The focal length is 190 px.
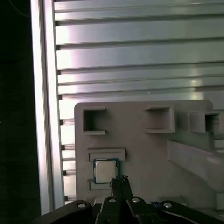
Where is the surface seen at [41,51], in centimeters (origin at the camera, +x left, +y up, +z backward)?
(11.4, 9.7, -29.5)

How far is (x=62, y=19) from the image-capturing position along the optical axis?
0.977ft

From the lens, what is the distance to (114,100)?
295 mm

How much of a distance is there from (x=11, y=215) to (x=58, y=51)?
3.935 ft

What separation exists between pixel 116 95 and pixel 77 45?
10.4 centimetres

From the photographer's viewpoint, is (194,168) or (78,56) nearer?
(194,168)

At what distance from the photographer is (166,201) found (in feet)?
0.37

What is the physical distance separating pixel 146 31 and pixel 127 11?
45mm

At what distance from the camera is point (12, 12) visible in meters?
1.15

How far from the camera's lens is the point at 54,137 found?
0.29 metres

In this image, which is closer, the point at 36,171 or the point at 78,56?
the point at 78,56

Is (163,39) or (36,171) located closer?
(163,39)

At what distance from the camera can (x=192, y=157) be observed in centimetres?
20.6

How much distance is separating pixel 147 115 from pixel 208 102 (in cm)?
10.3

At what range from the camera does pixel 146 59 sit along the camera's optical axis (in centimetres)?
29.9

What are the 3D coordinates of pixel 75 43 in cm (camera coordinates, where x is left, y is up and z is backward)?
(6.0, 11.0, -29.6)

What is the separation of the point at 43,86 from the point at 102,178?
0.554ft

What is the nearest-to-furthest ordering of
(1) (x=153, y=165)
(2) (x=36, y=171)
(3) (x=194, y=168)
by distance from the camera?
(3) (x=194, y=168)
(1) (x=153, y=165)
(2) (x=36, y=171)

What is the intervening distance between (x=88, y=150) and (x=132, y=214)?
0.588 feet

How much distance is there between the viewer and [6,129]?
3.677 ft

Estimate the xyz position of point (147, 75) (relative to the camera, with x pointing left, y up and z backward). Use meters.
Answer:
(-0.057, 0.060, -0.299)

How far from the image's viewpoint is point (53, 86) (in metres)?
0.29

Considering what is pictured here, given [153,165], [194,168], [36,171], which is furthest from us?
[36,171]
